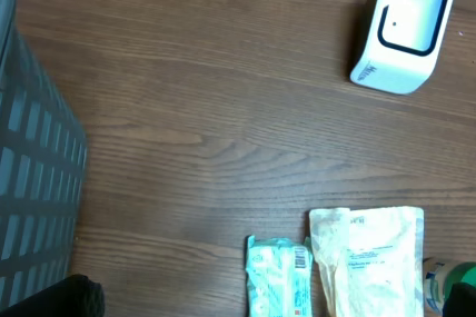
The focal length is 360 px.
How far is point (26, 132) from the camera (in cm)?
21.5
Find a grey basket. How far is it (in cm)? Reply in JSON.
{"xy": [0, 139], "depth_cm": 18.3}
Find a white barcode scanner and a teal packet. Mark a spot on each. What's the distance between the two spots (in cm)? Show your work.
White barcode scanner: pixel (408, 6), depth ≈ 41.4 cm
Teal packet: pixel (280, 258), depth ≈ 40.3 cm
Offset in the image plane ≈ 32.3 cm
Depth offset = 41.4 - 40.3 = 1.1 cm
Straight-line distance = sqrt(offset in the image plane^2 + depth offset^2) = sqrt(32.3^2 + 1.1^2) = 32.3 cm
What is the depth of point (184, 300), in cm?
40.0
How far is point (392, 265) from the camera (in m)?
0.418
